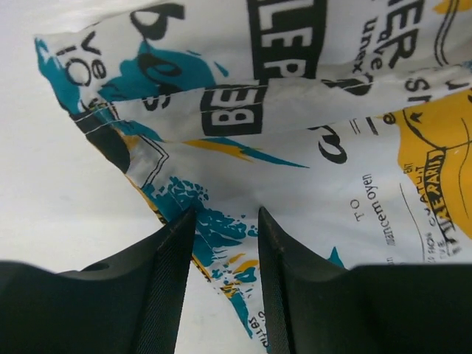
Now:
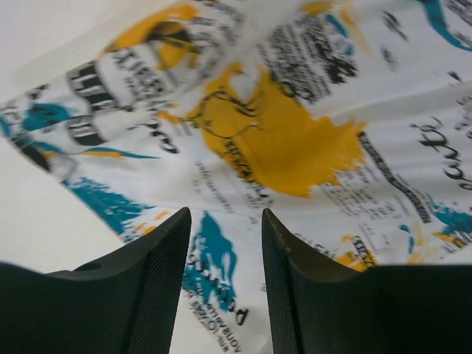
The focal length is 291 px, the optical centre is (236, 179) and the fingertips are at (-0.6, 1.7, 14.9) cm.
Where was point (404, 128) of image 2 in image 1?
out of view
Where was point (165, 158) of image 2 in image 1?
[316, 167]
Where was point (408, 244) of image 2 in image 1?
out of view
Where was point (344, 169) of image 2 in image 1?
out of view
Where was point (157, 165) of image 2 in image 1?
[298, 177]
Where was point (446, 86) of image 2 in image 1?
out of view
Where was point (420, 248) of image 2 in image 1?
out of view
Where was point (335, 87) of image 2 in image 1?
out of view
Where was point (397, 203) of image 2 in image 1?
out of view
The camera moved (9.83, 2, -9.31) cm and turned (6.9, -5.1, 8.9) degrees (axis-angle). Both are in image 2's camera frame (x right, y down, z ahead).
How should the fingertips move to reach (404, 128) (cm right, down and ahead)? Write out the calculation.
In image 1: out of view, so can't triangulate
Depth by eye ~ 20.5 cm
Right of the camera ~ 12.0 cm
Down from the camera ~ -3.6 cm
Offset = (right, down, depth) - fingertips = (12.0, -3.6, 20.5) - (-0.6, 1.7, 14.9) = (12.6, -5.3, 5.6) cm
Is that point where the fingertips would close? no
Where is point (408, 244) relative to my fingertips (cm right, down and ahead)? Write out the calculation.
In image 1: out of view, so can't triangulate
Depth by eye ~ 24.5 cm
Right of the camera ~ 14.7 cm
Down from the camera ~ 5.5 cm
Offset = (right, down, depth) - fingertips = (14.7, 5.5, 24.5) - (-0.6, 1.7, 14.9) = (15.3, 3.8, 9.6) cm
Is that point where the fingertips would close? no
